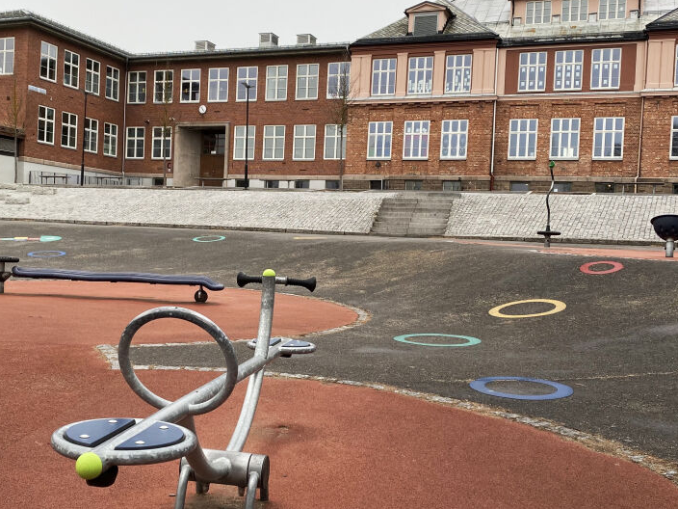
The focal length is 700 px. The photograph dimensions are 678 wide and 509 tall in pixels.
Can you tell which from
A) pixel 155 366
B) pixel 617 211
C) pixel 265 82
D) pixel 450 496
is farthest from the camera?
pixel 265 82

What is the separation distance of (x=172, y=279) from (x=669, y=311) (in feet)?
25.7

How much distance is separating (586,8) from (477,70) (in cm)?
878

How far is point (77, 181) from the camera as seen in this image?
52.9 m

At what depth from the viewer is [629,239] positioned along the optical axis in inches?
891

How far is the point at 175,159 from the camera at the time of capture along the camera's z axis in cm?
5636

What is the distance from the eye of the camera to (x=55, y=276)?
38.5 ft

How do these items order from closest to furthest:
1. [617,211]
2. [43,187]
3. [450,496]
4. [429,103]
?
1. [450,496]
2. [617,211]
3. [43,187]
4. [429,103]

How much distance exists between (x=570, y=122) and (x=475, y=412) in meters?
38.3

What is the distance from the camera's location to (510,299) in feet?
40.8

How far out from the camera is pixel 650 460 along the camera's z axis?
4.82 meters

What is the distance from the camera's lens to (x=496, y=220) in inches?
1035

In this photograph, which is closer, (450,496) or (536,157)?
(450,496)

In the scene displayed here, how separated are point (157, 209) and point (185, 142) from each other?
90.1 ft

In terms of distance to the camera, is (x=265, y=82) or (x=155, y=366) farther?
(x=265, y=82)

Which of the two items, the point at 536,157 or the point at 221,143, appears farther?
the point at 221,143

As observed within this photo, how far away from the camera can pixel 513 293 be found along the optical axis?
12.8 m

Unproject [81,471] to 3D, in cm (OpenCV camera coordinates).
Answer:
(-76, 64, 205)

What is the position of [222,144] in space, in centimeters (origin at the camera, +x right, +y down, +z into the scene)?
(-965, -916, 5782)

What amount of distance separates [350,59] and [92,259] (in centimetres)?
3537

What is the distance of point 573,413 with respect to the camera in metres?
5.95

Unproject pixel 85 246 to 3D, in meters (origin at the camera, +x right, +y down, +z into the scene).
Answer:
(-7.78, -0.25, 21.26)

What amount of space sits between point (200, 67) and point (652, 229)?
1638 inches
